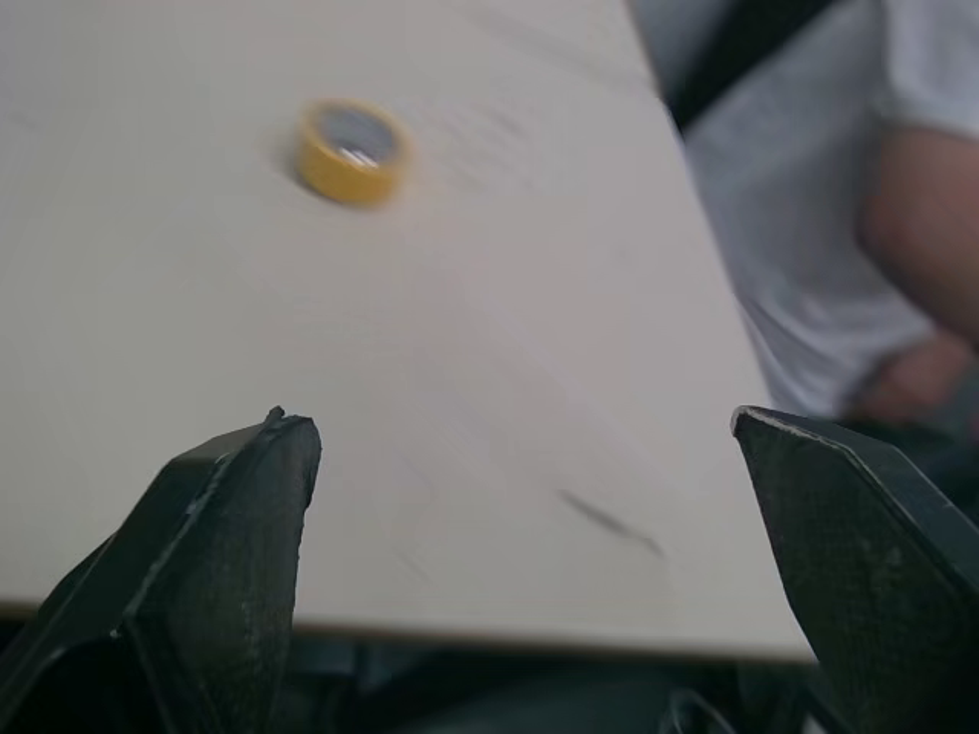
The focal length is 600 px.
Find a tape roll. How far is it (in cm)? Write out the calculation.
Pixel: (352, 149)
Endpoints: (300, 148), (405, 157)
Size in pixels = √((405 - 300)² + (157 - 148)²) = 105 px
Real size ≈ 4.3 cm
Distance from the camera = focal length · real size / size in pixels = 600 · 4.3 / 105 = 24.6 cm
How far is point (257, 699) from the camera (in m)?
0.071
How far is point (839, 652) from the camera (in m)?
0.073
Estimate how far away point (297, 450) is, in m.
0.093
